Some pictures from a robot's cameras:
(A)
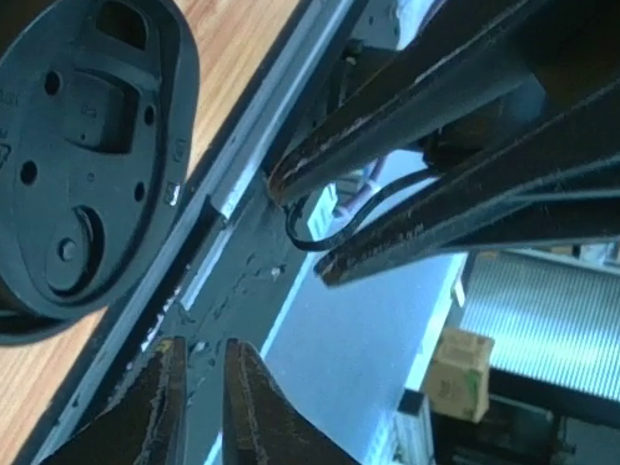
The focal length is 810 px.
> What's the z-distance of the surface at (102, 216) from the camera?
Estimated at 6.5 inches.
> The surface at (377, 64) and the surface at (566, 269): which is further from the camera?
The surface at (566, 269) is further away.
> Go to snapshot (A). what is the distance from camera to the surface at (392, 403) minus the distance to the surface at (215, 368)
16.8 inches, approximately.
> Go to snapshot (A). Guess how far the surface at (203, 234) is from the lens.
About 17.0 inches.
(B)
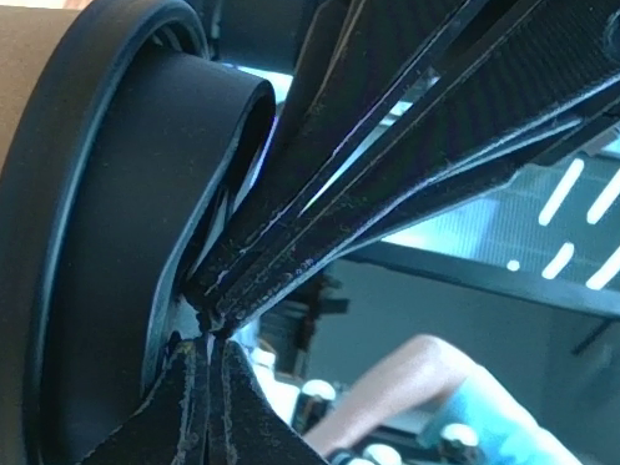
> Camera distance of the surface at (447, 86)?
That's 4.9 inches.
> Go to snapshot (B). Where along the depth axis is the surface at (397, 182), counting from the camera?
It's roughly 5.1 inches from the lens.
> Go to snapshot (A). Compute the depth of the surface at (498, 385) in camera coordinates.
I'd say 170.5 inches.
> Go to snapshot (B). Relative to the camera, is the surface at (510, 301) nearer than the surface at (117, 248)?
No.
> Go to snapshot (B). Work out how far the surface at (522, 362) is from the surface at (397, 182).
Somewhere around 182.2 inches.
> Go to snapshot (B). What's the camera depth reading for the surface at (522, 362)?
Looks like 179.6 inches.
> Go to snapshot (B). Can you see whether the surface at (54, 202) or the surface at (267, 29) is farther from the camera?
The surface at (267, 29), it's more distant.
